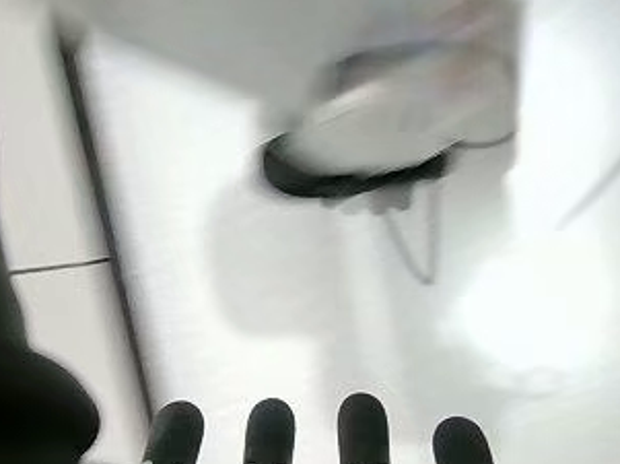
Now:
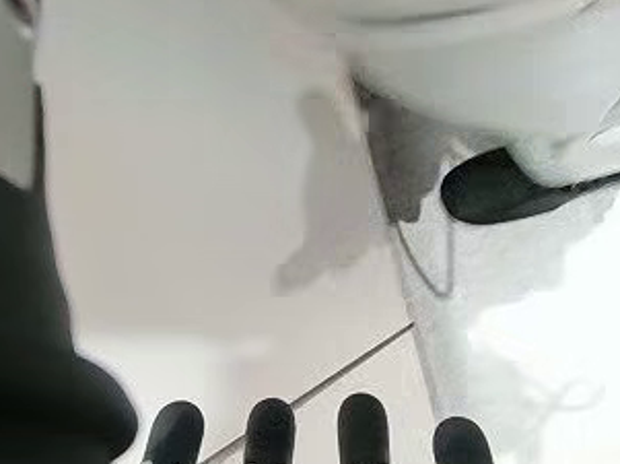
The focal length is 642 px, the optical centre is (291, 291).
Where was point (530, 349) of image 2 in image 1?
[229, 294]
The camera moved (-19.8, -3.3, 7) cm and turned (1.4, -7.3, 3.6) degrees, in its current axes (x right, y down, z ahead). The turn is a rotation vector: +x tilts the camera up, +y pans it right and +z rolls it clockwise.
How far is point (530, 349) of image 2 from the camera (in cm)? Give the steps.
In image 1: (229, 294)
Lens distortion: small
With the camera's turn undone = (229, 294) rotated by (-1.4, 7.3, -3.6) degrees = (312, 311)
Disparity in x = 312 - 530 = -218 px
Pixels from centre = 312 - 291 = 21 px
Depth = (focal length × move right - pixels from centre × move ahead) / disparity = (642 × (-19.8) - 21 × 7) / (-218) = (-12711.6 - 147) / (-218) = -12858.6 / (-218) = 59.0 cm
